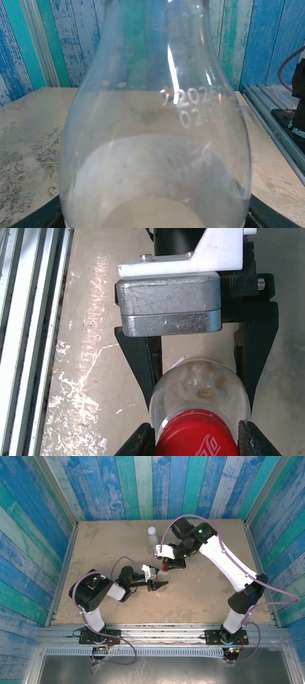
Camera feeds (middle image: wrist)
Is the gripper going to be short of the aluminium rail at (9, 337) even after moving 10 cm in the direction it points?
yes
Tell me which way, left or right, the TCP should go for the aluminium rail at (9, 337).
Left for the aluminium rail at (9, 337).
